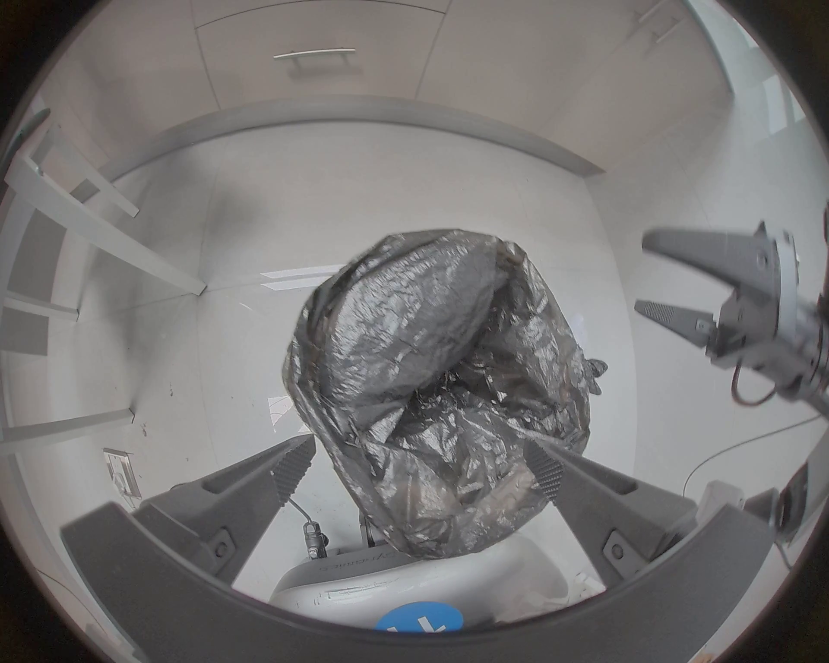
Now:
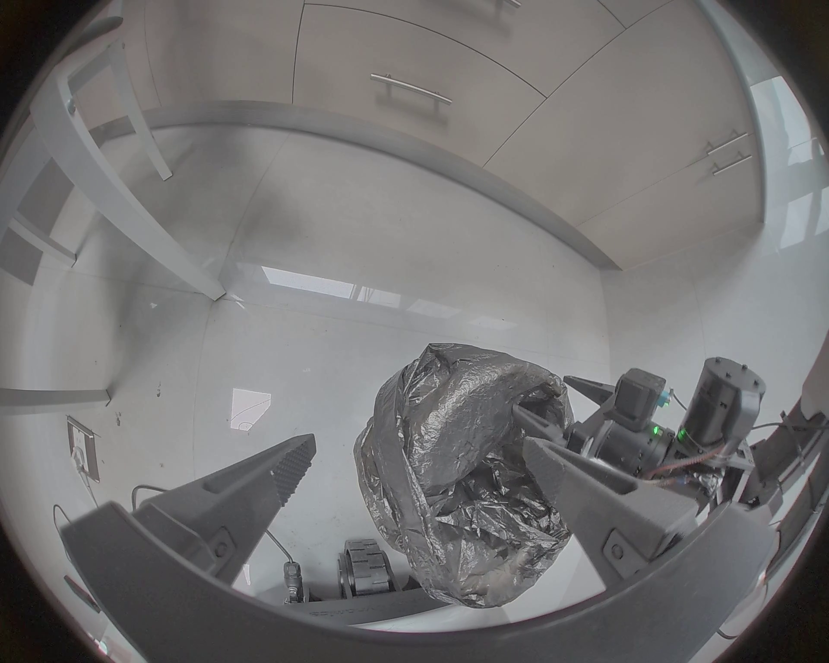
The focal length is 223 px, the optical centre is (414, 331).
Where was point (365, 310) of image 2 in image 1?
[333, 263]
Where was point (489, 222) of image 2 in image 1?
[444, 151]
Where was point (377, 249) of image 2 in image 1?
[332, 205]
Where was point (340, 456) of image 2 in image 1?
hidden
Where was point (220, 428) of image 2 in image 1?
[228, 407]
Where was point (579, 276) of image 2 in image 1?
[560, 186]
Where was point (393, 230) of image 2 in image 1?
[344, 184]
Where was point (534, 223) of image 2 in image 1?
[496, 143]
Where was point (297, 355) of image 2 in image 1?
[280, 320]
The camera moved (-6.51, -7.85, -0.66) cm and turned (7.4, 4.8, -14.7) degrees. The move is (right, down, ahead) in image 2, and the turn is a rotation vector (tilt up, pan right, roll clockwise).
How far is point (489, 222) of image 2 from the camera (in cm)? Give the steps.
Same point in image 1: (444, 151)
Lens distortion: too large to triangulate
Depth ≈ 58.5 cm
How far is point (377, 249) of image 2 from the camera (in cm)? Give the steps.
Same point in image 1: (332, 205)
Lens distortion: too large to triangulate
Depth ≈ 43.9 cm
